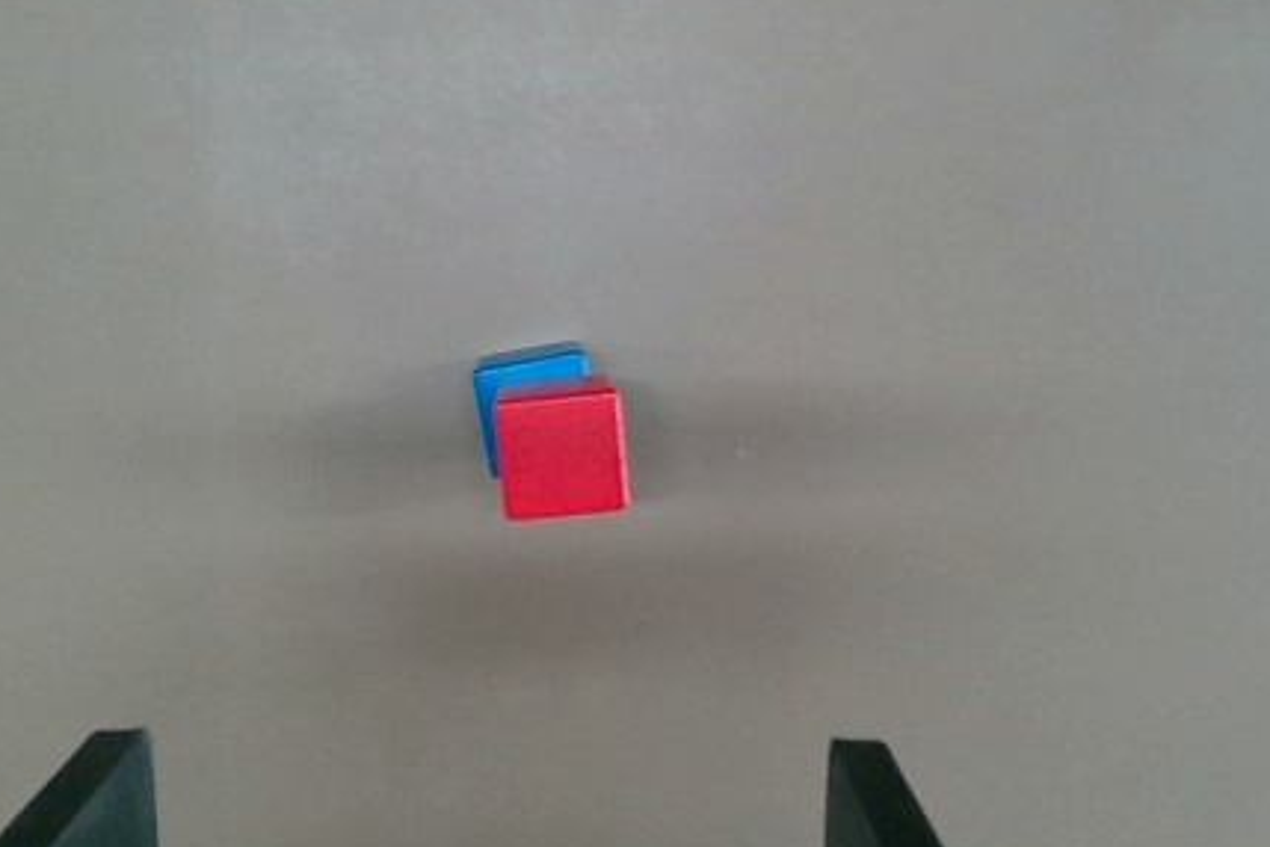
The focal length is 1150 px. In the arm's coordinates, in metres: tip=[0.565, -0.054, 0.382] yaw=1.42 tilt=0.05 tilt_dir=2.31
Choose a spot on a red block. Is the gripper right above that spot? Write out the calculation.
Red block: at (563, 451)
Going straight down, the gripper lands at: (517, 444)
Error right in the picture: about 0.019 m
Error up in the picture: about -0.003 m
Picture right, in the arm's axes = (cos(yaw), sin(yaw)) = (cos(1.42), sin(1.42)) = (0.150, 0.989)
Picture up, in the arm's axes = (-sin(yaw), cos(yaw)) = (-0.989, 0.150)
Move = error right * picture right + error up * picture up = 0.019 * (0.150, 0.989) + (-0.003) * (-0.989, 0.150) = (0.006, 0.018) m
Goal = tip + move = (0.565, -0.054) + (0.006, 0.018) = (0.571, -0.036) m
Length of the move = sqrt(0.006^2 + 0.018^2) = 0.019 m
Lined up (within 0.02 m)? 0.019 < 0.02, so yes
